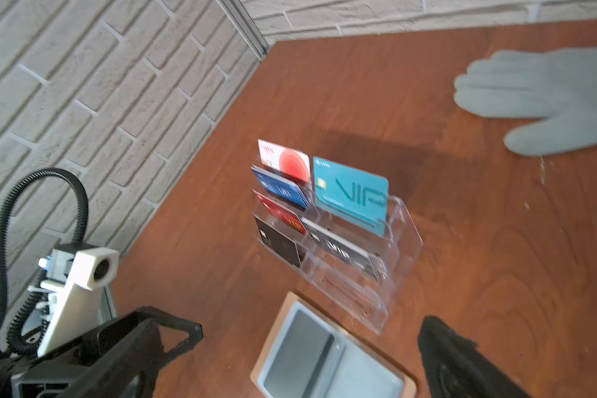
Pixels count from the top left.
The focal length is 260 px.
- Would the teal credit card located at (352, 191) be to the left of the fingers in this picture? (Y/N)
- N.
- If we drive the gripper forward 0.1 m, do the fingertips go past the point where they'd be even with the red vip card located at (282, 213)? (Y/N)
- N.
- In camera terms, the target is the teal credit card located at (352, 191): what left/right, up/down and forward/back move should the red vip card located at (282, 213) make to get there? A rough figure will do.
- Right 0.07 m, up 0.03 m and back 0.09 m.
